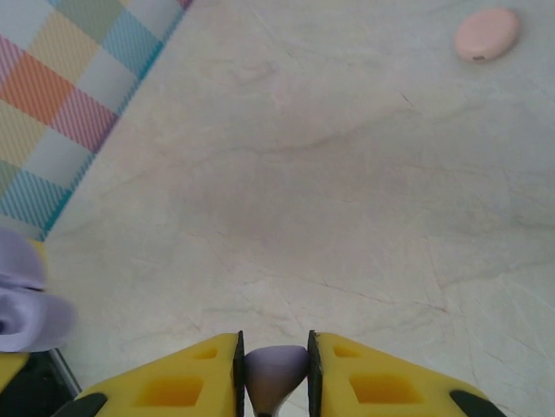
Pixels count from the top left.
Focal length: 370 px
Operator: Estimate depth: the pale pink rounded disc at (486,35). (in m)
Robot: The camera is 0.323 meters from the pale pink rounded disc at (486,35).
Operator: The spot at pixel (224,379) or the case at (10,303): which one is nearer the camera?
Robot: Pretty sure it's the spot at pixel (224,379).
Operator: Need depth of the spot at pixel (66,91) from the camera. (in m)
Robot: I'd estimate 0.655 meters.
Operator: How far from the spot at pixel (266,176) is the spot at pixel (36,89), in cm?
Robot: It's about 47.9 centimeters.
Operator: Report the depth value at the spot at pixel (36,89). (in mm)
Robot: About 622 millimeters.
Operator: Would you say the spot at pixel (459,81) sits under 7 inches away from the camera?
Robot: no
